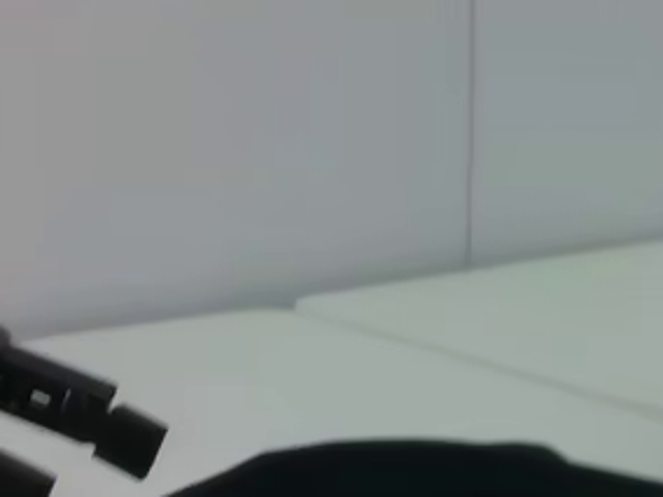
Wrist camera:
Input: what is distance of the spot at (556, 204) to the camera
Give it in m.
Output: Approx. 1.115 m
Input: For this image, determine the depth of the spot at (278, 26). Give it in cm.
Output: Approx. 94.7 cm
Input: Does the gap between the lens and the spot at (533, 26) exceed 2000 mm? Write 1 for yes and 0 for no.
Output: 0
